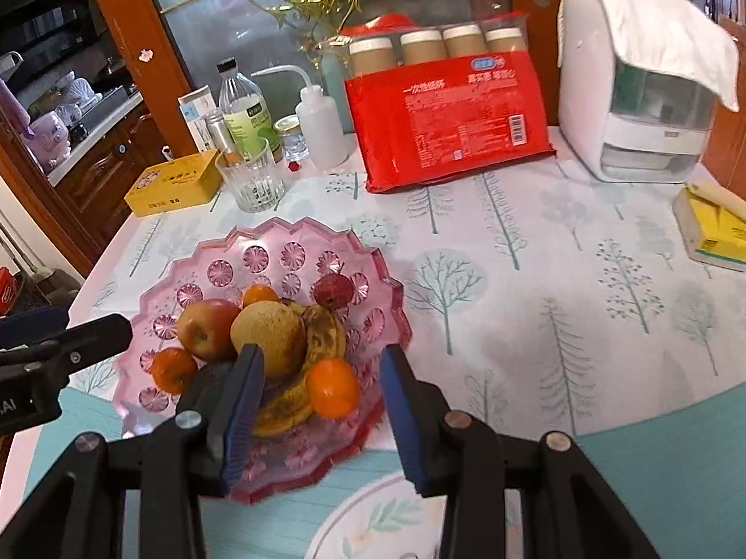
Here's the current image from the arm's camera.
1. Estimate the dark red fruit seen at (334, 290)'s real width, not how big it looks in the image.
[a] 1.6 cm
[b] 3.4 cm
b
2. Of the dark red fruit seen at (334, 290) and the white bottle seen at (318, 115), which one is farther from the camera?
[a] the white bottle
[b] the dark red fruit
a
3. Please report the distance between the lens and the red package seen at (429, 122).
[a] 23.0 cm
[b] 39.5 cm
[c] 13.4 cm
b
